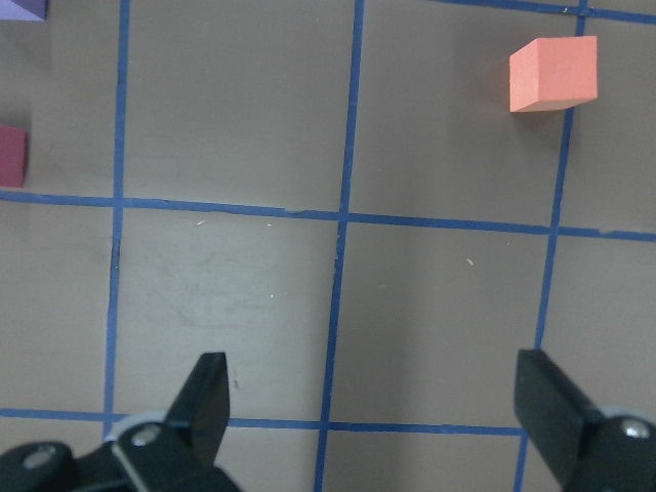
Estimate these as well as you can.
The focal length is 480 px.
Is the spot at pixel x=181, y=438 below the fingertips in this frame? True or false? true
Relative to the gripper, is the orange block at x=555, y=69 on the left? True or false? false
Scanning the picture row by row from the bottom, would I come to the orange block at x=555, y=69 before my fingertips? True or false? false
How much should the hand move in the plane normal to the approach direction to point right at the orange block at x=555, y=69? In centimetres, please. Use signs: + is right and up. (19.3, 14.2)
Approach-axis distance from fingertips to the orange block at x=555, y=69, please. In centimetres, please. 34.5
